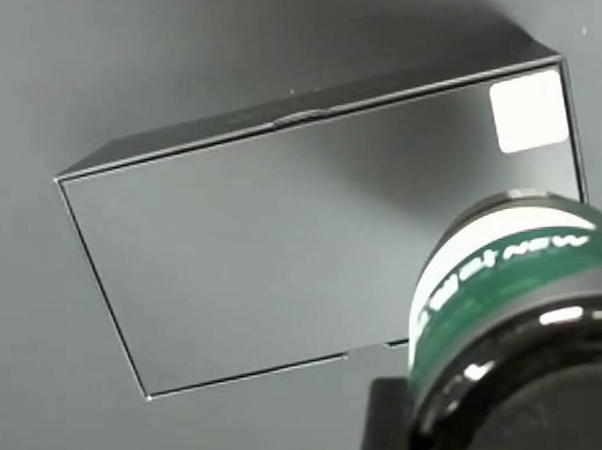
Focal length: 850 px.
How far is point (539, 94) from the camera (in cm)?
31.6
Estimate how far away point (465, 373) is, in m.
0.139
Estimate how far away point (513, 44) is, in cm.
38.4
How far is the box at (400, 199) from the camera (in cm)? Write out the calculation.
Real size ~ 19.8 cm
Endpoints: (102, 291), (576, 145)
Size in the image = sqrt((576 - 102)**2 + (291 - 145)**2) = 496 px
Distance from the camera = focal length * real size / size in the image = 850 * 19.8 / 496 = 33.9 cm
